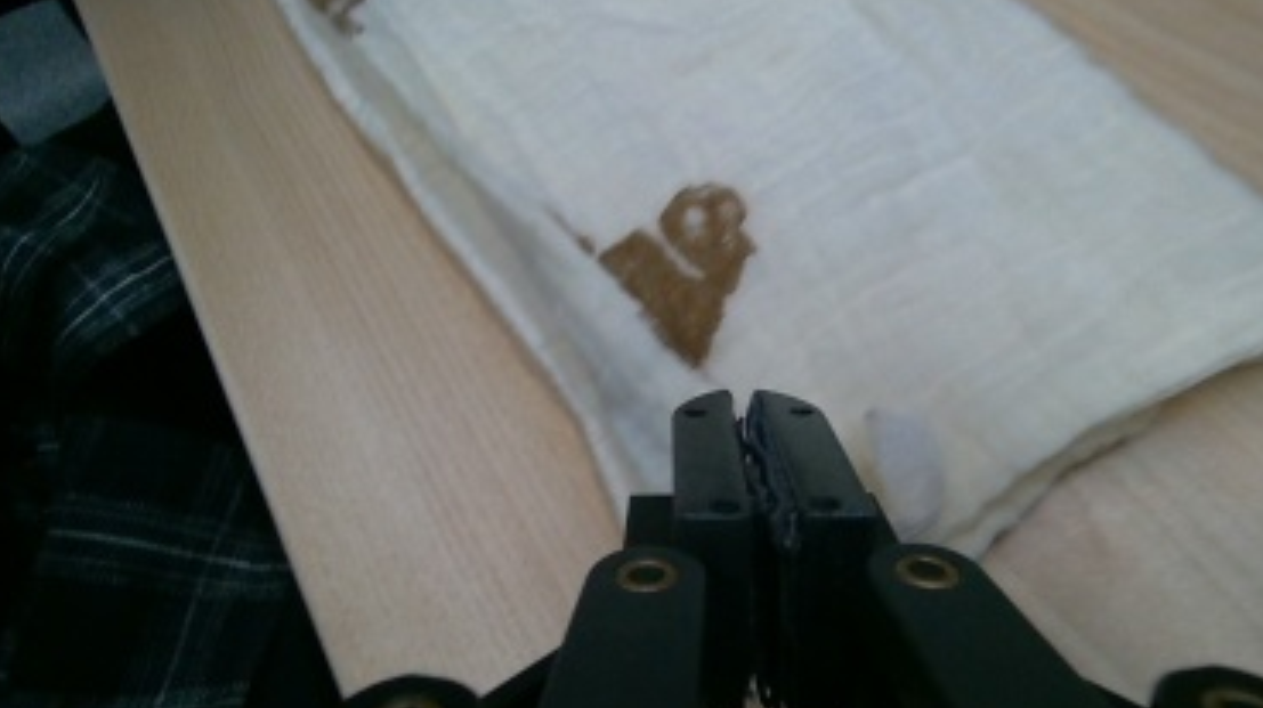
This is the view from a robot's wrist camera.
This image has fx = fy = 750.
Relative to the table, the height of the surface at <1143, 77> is 0.000 meters.
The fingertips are 0.024 meters off the table.
